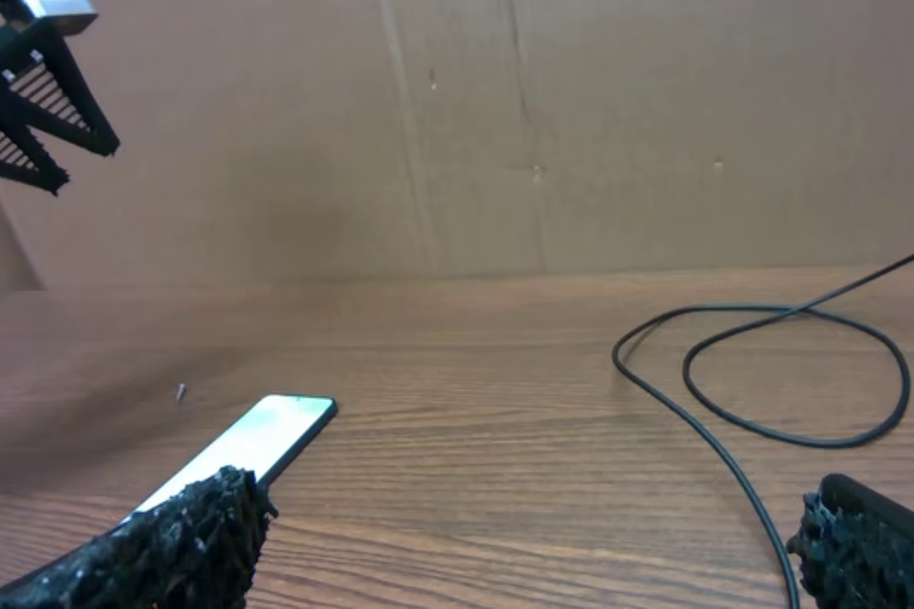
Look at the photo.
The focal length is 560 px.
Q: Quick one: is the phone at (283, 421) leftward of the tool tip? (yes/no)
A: yes
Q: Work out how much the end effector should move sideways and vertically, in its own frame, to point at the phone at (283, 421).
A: left: 20.6 centimetres, down: 20.2 centimetres
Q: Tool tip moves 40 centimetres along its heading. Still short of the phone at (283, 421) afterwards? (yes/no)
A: no
